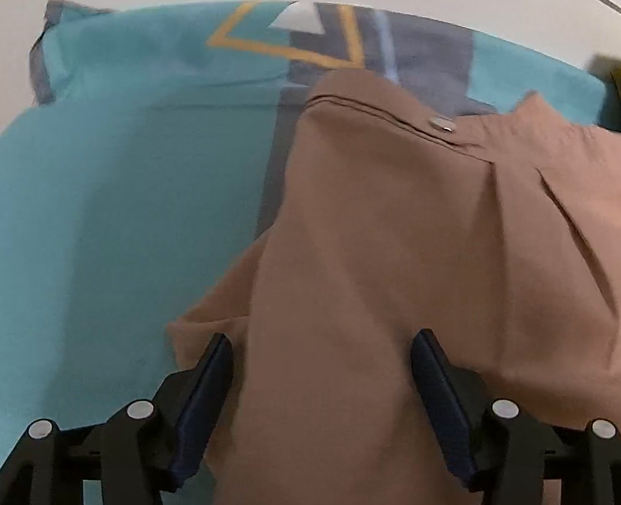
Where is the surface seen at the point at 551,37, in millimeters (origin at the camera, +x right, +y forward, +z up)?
(249, 261, 222)

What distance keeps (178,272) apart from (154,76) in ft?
0.766

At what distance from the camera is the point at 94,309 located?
131 mm

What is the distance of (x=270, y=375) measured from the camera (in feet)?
0.320

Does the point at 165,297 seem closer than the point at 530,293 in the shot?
No

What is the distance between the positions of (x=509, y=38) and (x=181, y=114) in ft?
1.027

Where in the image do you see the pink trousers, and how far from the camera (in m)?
(465,290), 0.118 m

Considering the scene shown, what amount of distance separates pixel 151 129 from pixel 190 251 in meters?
0.110

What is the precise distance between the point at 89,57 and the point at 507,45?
0.409m

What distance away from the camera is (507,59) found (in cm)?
27.5

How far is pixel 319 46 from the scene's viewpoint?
279 millimetres

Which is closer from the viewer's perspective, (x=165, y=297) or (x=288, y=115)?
(x=165, y=297)

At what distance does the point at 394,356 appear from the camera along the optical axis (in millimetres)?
105

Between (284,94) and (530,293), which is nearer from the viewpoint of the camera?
(530,293)

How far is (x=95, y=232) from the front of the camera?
15.5 cm

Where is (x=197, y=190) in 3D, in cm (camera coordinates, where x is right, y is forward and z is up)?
(-5.7, 17.6, 3.1)

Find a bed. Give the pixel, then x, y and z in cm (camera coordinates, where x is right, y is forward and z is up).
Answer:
(53, 255), at (-12.6, 14.4, -0.2)

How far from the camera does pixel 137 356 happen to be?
122mm

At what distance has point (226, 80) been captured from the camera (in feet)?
0.940
